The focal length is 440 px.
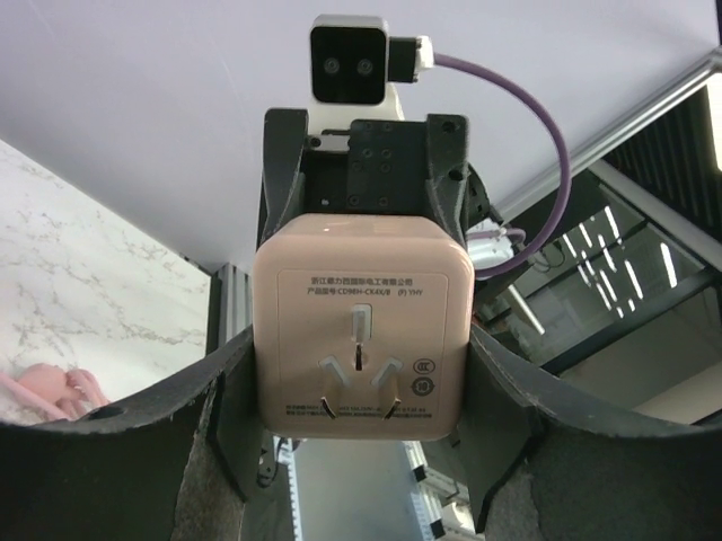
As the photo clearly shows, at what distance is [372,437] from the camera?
0.118m

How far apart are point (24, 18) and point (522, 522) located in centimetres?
74.1

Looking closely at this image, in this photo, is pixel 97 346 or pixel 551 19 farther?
pixel 551 19

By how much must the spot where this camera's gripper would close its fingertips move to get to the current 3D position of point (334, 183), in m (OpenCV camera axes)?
(-0.015, -0.063, 0.072)

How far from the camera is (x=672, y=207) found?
4.016 m

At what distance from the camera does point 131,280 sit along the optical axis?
23.42 inches

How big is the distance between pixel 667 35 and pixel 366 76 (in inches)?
30.84

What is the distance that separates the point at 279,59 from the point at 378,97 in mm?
466

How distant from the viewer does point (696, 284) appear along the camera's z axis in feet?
12.458

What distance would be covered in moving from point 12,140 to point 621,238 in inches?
187.72

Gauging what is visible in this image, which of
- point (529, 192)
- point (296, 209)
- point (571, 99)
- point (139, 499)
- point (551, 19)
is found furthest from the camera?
point (529, 192)

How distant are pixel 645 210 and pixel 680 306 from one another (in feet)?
3.060

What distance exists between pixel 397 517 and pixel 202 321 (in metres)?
0.486

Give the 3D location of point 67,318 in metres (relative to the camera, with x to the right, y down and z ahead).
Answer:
(-0.328, 0.051, 0.477)

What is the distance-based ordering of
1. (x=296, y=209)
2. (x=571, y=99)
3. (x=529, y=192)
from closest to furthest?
(x=296, y=209) → (x=571, y=99) → (x=529, y=192)

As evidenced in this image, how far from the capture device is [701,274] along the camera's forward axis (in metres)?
3.810

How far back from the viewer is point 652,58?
30.37 inches

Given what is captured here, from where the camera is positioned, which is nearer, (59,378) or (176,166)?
(59,378)

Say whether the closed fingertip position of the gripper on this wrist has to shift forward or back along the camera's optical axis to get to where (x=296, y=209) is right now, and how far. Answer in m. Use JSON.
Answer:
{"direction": "forward", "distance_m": 0.044}

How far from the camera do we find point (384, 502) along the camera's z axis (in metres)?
0.780

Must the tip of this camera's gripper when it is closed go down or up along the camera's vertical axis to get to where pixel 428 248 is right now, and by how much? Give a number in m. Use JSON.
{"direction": "up", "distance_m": 0.024}

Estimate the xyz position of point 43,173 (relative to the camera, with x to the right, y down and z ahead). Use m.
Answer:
(-0.430, -0.131, 0.579)

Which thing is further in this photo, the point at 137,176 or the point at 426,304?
the point at 137,176

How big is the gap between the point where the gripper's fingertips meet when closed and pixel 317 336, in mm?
39

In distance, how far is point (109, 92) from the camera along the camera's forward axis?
2.014ft

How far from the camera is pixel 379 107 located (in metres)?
0.251

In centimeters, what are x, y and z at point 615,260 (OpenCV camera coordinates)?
(241.5, -10.9, 428.2)
